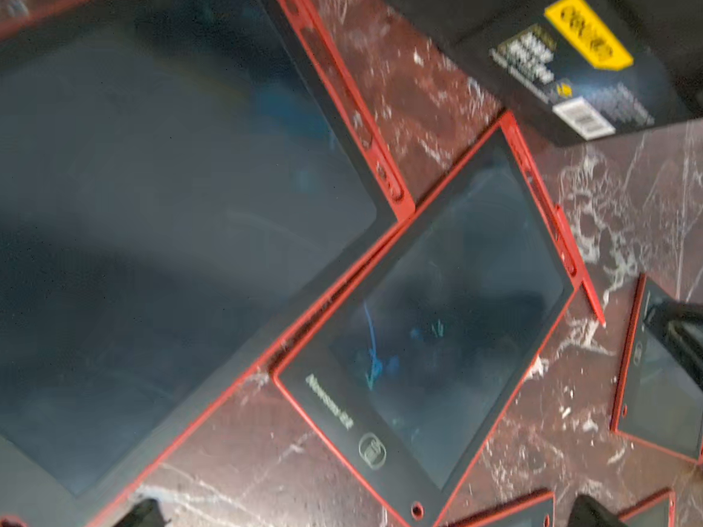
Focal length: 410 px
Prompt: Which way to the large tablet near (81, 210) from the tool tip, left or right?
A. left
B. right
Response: A

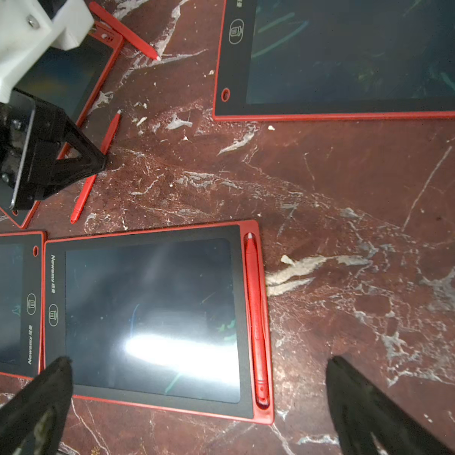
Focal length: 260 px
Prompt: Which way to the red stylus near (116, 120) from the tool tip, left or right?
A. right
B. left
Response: B

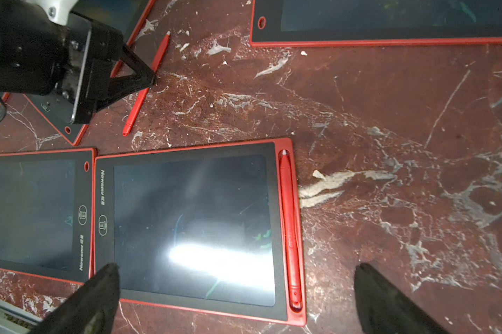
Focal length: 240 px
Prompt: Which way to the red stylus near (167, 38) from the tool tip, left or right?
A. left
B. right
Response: A

